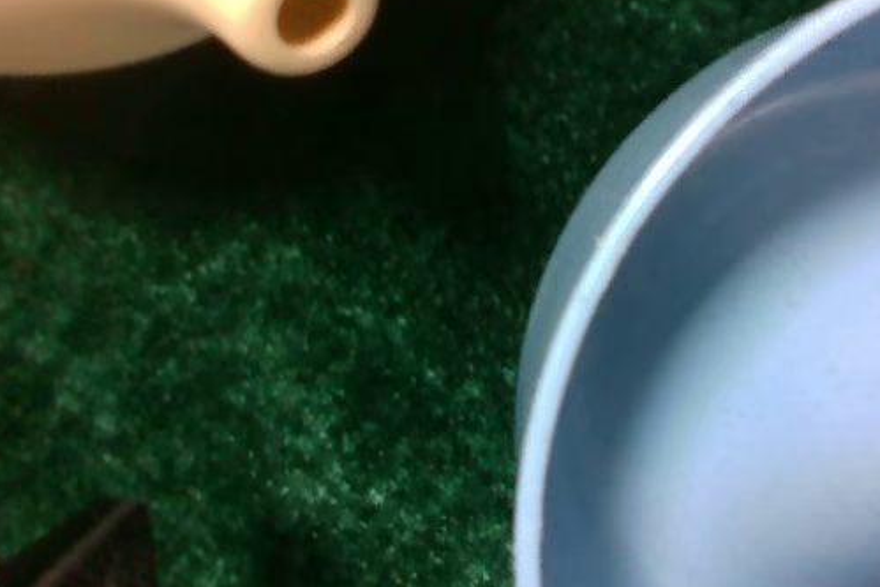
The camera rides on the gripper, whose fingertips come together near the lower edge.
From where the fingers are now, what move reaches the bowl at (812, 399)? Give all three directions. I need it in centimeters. That's 3.7 cm right, 0.2 cm up and 3.8 cm forward.
